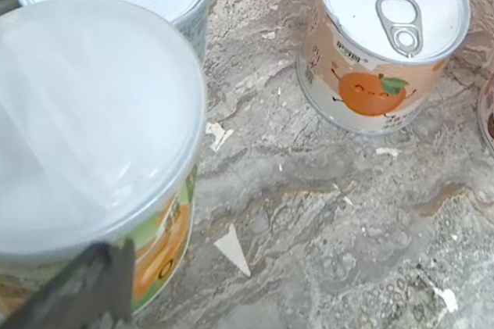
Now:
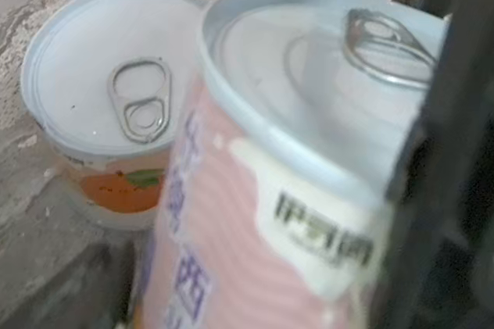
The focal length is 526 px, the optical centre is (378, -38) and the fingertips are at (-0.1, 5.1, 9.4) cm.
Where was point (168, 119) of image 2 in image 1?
[420, 44]
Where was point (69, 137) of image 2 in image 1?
[352, 36]
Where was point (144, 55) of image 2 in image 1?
out of view
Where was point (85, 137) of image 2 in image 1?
[363, 40]
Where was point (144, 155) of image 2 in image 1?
[406, 66]
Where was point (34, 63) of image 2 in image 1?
out of view
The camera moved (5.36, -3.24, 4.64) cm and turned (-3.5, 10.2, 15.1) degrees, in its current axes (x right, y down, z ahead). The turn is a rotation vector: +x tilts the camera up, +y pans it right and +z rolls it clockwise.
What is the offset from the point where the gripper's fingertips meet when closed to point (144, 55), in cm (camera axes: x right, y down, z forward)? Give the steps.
Same point in image 1: out of view, so can't triangulate
Depth ≈ 20.5 cm
Right of the camera ≈ -9.1 cm
Down from the camera ≈ 3.4 cm
Offset = (right, down, depth) - fingertips = (-9.1, 3.4, 20.5) - (-0.1, 5.1, 9.4) = (-9.0, -1.7, 11.1) cm
Between the fingers? no
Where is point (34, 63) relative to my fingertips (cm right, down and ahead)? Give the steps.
Same point in image 1: out of view, so can't triangulate
Depth ≈ 19.0 cm
Right of the camera ≈ -12.4 cm
Down from the camera ≈ 3.4 cm
Offset = (right, down, depth) - fingertips = (-12.4, 3.4, 19.0) - (-0.1, 5.1, 9.4) = (-12.3, -1.7, 9.6) cm
Between the fingers? no
